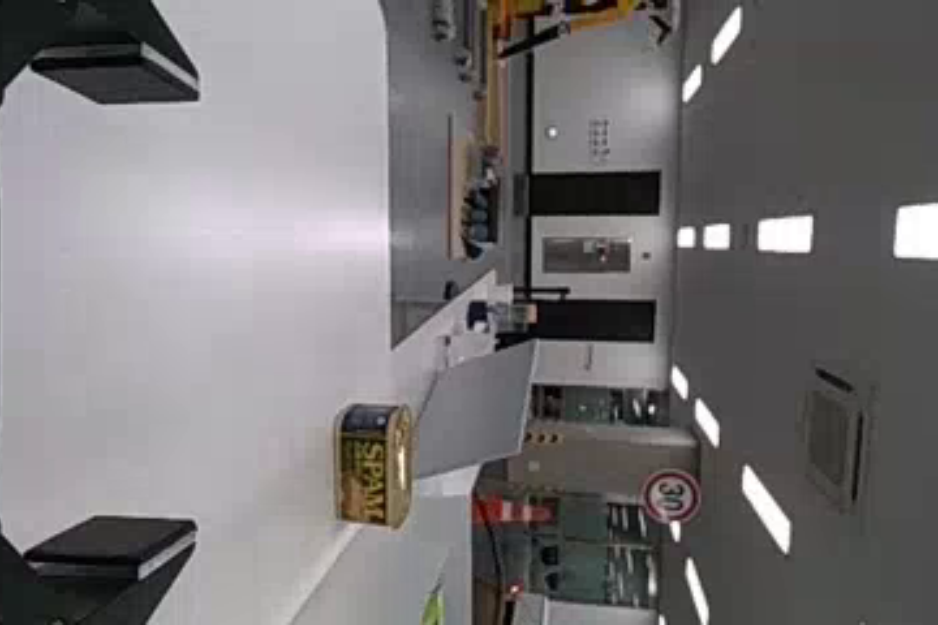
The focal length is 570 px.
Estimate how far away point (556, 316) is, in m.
10.114
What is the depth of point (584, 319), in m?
10.035
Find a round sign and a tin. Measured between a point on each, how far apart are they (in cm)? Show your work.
Round sign: pixel (670, 498), depth ≈ 465.1 cm
Tin: pixel (373, 464), depth ≈ 44.9 cm
Difference across the image ≈ 224.4 cm
Depth difference = 465.1 − 44.9 = 420.2 cm
Total distance = √(difference across the image² + depth difference²) = √(224.4² + 420.2²) = 476.4 cm
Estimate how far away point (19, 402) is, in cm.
19.4
